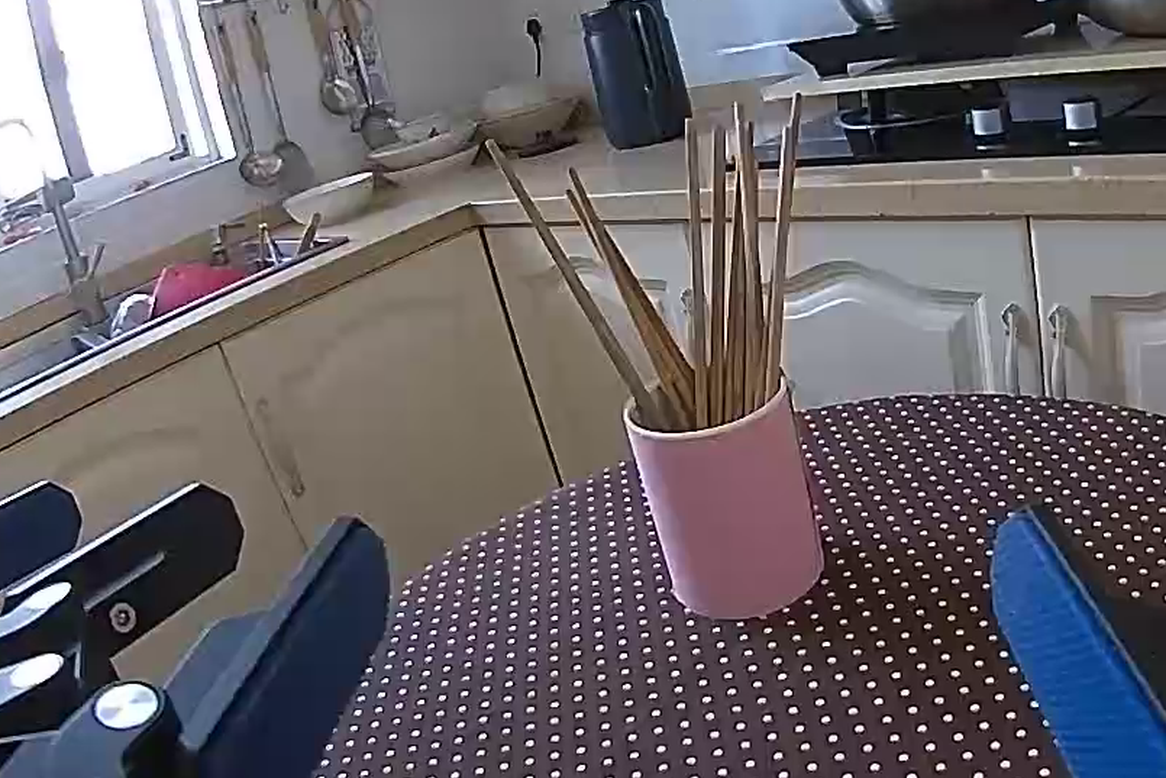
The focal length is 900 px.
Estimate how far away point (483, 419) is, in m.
1.305
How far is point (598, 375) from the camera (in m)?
1.255
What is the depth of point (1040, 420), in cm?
52.9
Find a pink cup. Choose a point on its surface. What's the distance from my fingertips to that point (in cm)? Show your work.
Where the fingertips would meet: at (699, 527), depth: about 12.9 cm
Pink cup: at (729, 497), depth: about 40.5 cm
Forward = object depth - fingertip depth = 40.5 - 12.9 = 27.6 cm
Right of the fingertips: about 1.6 cm
Down from the fingertips: about 6.4 cm
Distance = sqrt(forward^2 + right^2 + down^2) = sqrt(27.6^2 + 1.6^2 + 6.4^2) = 28.4 cm
